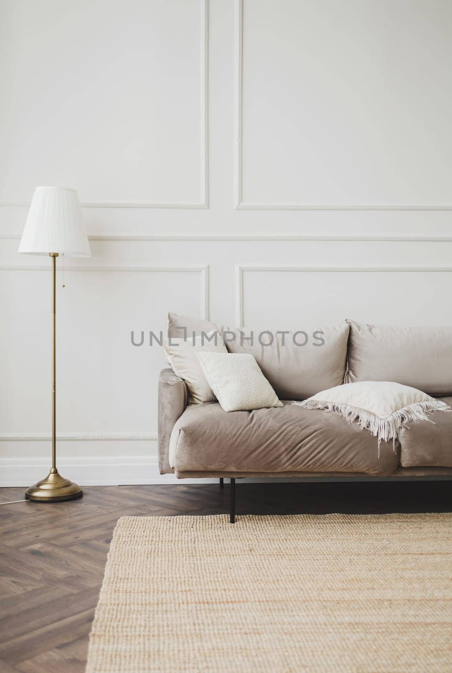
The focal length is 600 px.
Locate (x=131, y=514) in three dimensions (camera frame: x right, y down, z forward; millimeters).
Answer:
(-434, 816, 2756)

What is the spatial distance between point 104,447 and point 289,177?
6.09 ft

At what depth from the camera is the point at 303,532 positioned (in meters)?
2.44

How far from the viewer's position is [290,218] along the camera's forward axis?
3.43 m

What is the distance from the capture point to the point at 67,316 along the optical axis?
11.0 ft

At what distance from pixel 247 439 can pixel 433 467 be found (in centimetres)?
81

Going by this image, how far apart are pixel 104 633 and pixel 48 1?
126 inches

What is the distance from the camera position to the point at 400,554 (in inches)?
86.8

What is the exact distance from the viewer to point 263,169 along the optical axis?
3418 mm

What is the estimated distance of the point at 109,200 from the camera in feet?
11.0

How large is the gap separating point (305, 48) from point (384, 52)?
453mm

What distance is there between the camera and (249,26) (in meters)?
3.37

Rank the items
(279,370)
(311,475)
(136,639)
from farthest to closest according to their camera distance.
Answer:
(279,370) → (311,475) → (136,639)

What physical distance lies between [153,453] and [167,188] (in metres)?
1.50

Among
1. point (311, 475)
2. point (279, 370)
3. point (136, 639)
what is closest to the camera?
point (136, 639)

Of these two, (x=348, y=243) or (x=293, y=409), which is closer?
(x=293, y=409)

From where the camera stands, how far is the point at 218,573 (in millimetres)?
2025

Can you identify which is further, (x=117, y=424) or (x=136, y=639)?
(x=117, y=424)

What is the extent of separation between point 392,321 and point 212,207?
4.04 feet

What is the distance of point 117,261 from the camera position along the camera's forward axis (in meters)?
3.37

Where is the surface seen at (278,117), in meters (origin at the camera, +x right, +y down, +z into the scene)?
(0.30, -1.24, 3.41)

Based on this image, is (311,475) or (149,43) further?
(149,43)

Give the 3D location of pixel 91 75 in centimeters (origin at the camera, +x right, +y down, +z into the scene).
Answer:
(-75, -145, 333)
